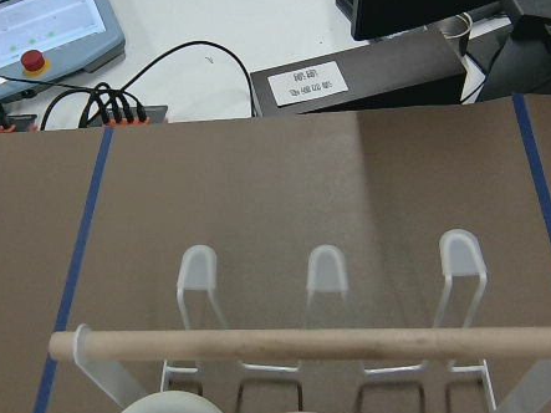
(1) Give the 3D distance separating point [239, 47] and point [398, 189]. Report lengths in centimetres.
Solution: 36.4 cm
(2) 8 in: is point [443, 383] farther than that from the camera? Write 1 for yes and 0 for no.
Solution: 1
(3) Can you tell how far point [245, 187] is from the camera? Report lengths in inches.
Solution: 20.1 in
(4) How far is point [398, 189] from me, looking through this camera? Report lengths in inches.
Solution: 19.8 in
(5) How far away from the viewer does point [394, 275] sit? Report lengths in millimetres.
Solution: 458 mm
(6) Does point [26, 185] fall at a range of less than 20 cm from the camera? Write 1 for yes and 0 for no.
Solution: 0
